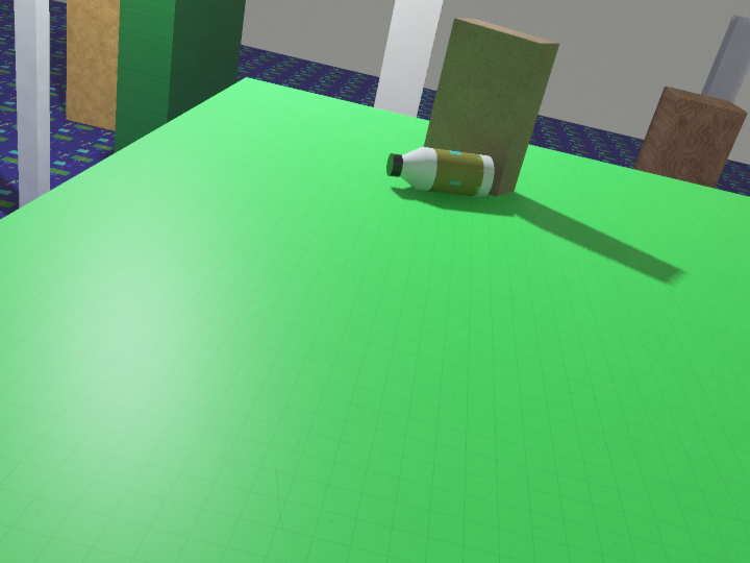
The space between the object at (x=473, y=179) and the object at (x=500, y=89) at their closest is 0.5 cm.
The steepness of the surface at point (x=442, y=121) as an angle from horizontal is 90°.
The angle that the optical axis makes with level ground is 27°.
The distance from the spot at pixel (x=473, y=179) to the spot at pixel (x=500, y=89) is 12.9 cm.
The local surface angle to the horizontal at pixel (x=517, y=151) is 90°.
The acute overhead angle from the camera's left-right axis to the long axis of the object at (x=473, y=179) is 13°.
